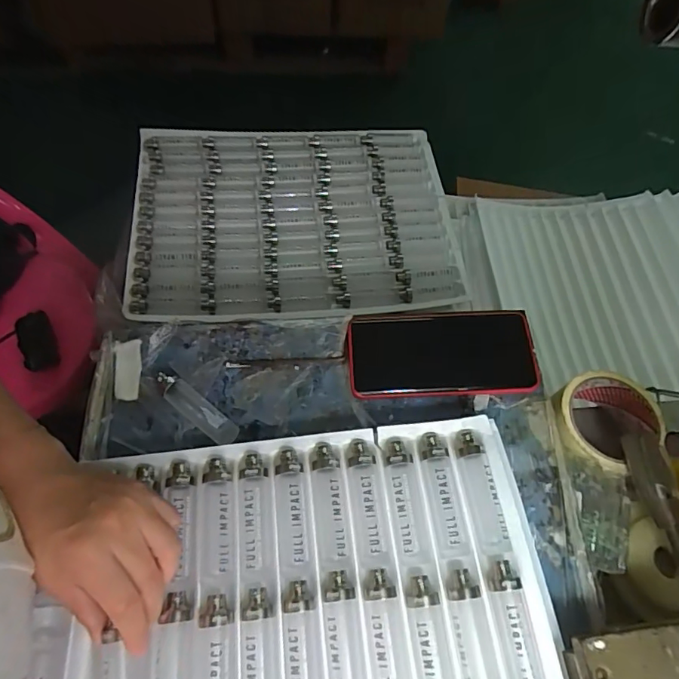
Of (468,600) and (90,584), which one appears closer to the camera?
(90,584)

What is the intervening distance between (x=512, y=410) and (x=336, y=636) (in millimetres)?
225

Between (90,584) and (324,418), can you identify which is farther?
(324,418)

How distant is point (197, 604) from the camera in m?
0.318

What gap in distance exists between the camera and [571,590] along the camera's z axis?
34.7 cm

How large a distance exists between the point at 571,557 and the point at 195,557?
27.4 centimetres

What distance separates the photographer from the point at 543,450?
1.293 ft

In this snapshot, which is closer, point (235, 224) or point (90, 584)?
point (90, 584)

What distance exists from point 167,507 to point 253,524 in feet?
0.193

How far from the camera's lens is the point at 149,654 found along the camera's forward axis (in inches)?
11.75

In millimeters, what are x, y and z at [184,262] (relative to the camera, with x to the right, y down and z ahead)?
(-208, -104, 645)

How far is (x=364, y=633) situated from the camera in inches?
11.93

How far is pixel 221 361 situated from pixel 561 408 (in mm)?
307

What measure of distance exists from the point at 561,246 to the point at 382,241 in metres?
0.392

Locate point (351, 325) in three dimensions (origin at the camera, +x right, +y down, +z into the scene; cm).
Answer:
(1.1, -1.3, 43.8)

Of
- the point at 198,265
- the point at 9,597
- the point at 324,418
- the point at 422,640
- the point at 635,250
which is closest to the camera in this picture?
the point at 9,597

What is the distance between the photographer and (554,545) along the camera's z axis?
36.4cm

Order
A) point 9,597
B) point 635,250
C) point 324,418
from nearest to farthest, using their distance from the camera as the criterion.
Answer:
point 9,597
point 324,418
point 635,250

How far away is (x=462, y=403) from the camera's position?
41.4 cm

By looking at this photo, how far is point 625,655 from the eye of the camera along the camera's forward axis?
285 mm

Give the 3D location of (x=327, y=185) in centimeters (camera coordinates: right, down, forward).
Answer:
(-1.9, -23.7, 74.0)

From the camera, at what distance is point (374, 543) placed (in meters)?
0.325

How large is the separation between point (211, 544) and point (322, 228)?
0.487m
